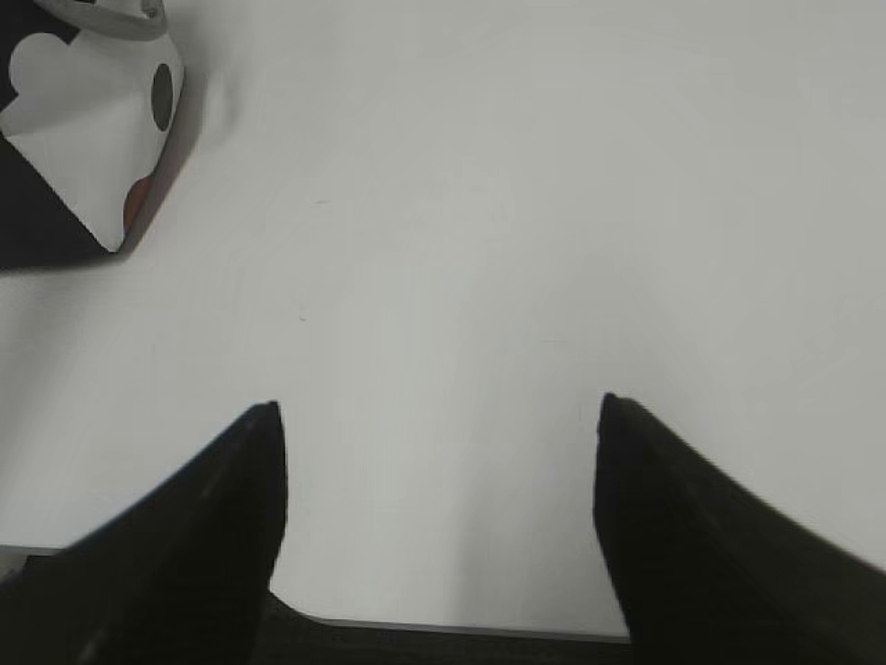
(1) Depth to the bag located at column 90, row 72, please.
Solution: 419mm
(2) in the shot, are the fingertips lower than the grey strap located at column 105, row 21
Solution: yes
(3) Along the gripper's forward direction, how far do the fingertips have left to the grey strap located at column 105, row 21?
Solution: 343mm
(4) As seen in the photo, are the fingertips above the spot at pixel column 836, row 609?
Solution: yes
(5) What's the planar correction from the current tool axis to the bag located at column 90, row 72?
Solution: left 207mm, up 30mm
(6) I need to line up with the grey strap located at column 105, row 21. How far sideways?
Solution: left 190mm
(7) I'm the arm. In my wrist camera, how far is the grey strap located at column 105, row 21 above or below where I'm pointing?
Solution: up 59mm
